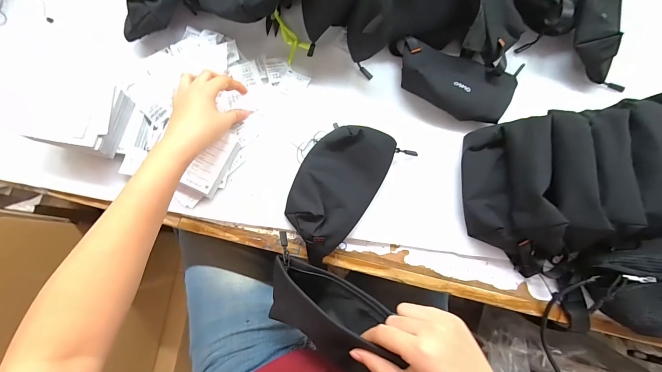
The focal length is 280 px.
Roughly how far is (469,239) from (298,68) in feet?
1.209

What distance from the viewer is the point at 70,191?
1.358ft

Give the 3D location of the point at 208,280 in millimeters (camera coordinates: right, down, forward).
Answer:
(-190, 147, 434)

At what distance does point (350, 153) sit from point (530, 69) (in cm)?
34.8

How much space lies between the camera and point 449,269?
391 mm

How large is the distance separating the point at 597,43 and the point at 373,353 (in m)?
0.524

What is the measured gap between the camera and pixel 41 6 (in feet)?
1.587

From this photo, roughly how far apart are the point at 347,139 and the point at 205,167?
200mm

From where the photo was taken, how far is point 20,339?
8.81 inches

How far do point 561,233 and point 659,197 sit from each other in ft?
0.388

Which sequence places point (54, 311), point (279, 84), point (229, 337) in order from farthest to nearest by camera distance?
point (279, 84), point (229, 337), point (54, 311)

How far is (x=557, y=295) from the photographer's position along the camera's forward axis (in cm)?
37.9

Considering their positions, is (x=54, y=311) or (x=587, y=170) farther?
(x=587, y=170)

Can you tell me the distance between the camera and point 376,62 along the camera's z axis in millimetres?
453

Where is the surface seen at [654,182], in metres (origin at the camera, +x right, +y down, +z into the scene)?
(0.382, -0.004, 0.331)

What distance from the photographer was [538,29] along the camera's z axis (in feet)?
1.486

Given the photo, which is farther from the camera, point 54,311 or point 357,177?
point 357,177

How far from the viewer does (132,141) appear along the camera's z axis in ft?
1.334

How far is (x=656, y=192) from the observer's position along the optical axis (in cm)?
32.9

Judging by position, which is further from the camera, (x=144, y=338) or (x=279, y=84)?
(x=144, y=338)

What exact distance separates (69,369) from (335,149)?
0.324m

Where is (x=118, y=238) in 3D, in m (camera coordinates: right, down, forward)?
(-0.205, 0.050, 0.270)

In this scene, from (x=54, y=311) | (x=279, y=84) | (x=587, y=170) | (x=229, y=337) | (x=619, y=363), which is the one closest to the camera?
(x=54, y=311)
